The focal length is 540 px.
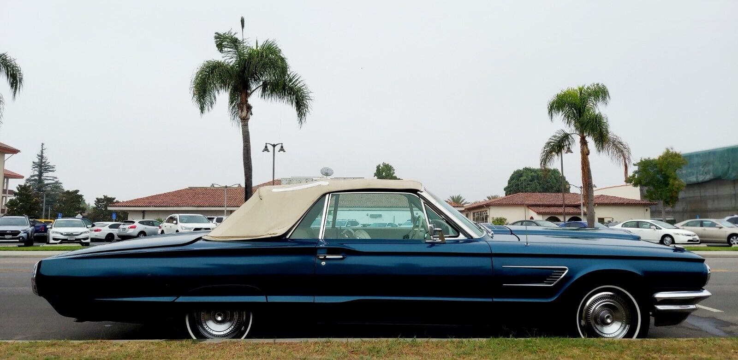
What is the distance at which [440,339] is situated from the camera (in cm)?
447

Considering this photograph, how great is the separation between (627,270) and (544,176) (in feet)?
76.2

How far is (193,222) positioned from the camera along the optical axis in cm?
2617

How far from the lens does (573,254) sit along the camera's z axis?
177 inches

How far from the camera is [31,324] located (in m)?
5.96

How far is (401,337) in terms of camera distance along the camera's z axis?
5.03m

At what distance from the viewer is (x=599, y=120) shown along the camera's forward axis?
25328 millimetres

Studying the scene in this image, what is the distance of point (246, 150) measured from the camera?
67.6 ft

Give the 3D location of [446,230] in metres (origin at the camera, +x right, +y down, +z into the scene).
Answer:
(0.66, 0.43, 4.60)

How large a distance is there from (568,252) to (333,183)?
6.79 feet

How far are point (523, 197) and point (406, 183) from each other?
5587 cm

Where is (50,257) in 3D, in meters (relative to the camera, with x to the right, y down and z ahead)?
(-2.76, 0.68, 4.71)

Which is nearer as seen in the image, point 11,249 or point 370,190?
point 370,190

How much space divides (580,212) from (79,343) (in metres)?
55.8

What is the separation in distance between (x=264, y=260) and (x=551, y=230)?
296 centimetres

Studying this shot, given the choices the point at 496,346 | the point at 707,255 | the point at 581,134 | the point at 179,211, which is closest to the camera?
the point at 496,346

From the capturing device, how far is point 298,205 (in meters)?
4.74

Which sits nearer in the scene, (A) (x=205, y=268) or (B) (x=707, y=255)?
(A) (x=205, y=268)

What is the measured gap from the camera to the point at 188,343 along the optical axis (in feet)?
14.3

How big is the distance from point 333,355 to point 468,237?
1.48m

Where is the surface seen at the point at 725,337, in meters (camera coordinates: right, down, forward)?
(3.12, 1.38, 4.75)

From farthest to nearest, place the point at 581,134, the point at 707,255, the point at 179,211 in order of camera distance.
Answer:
the point at 179,211
the point at 581,134
the point at 707,255

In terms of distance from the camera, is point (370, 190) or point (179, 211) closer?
point (370, 190)
